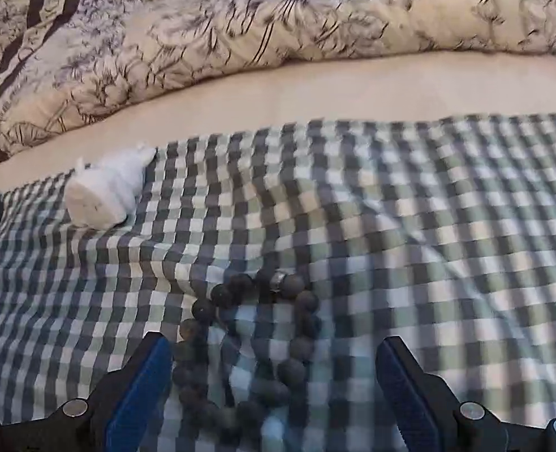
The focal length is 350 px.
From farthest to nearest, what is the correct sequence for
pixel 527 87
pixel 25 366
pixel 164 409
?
pixel 527 87
pixel 25 366
pixel 164 409

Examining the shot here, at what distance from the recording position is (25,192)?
11.34 inches

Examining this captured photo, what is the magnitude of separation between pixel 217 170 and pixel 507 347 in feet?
0.650

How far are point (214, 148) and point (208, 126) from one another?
56 millimetres

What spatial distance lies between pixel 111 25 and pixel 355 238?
0.488 m

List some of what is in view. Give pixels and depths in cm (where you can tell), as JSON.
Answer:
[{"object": "cloth", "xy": [501, 292], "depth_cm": 14.1}, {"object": "dark beaded bracelet", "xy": [250, 348]}]

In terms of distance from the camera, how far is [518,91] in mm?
239

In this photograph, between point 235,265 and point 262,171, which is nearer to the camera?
point 235,265

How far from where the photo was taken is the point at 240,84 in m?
0.324

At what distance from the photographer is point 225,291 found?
172 millimetres

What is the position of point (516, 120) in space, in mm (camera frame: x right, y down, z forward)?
(170, -78, 200)

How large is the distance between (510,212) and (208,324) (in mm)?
174

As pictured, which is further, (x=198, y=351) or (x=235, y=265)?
(x=235, y=265)

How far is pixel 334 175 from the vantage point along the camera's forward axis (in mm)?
196

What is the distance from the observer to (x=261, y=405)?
13.3cm

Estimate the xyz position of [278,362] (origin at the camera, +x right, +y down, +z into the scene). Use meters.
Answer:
(0.000, 0.060, 0.145)

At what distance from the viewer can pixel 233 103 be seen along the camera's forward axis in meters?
0.302

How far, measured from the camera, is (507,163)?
0.185 m
